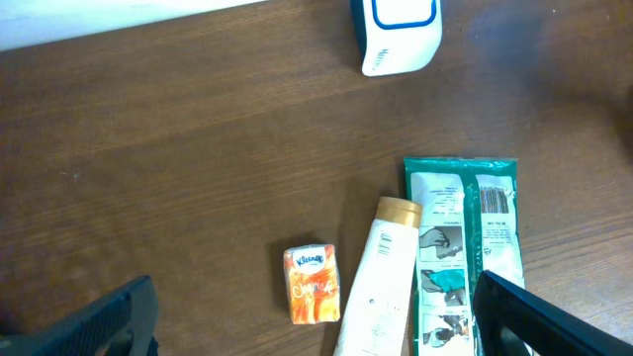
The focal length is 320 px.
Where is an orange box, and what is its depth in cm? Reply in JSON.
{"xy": [311, 267], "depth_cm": 33.6}
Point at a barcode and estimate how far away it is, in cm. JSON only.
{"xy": [493, 194], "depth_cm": 37.8}
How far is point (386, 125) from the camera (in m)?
0.401
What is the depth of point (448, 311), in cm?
34.7
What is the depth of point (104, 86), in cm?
37.9
